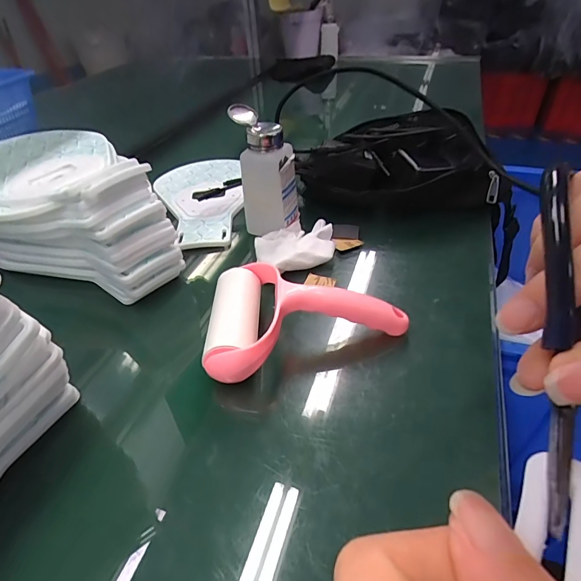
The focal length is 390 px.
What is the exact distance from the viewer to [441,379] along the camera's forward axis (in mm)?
324

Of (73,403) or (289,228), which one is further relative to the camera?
(289,228)

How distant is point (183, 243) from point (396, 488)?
0.352 meters

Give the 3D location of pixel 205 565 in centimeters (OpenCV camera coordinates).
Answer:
(-5.1, 16.7, 23.8)

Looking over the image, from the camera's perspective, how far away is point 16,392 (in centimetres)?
24.8

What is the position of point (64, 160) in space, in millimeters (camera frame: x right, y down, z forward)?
(-263, -152, 456)

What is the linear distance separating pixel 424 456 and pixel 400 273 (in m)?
0.211

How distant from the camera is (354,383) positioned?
32.3cm

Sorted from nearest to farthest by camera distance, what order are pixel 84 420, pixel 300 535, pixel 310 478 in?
pixel 300 535 → pixel 310 478 → pixel 84 420

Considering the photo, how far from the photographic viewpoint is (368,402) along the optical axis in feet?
1.011

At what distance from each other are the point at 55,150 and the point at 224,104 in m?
0.965

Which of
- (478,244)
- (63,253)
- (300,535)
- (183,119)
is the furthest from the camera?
(183,119)

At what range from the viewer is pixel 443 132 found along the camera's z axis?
0.499 meters

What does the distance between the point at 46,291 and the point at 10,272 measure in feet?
0.147

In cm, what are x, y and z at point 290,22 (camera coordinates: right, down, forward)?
(0.1, -80.0, 117.0)

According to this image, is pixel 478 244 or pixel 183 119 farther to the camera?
pixel 183 119

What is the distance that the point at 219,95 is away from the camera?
1297 mm

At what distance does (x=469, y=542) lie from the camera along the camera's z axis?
3.09 inches

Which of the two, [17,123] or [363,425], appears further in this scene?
[17,123]

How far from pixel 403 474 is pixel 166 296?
1.011 ft

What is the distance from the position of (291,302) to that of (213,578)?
191 mm

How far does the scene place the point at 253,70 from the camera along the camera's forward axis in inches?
50.38

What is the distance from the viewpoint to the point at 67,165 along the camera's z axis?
0.447m
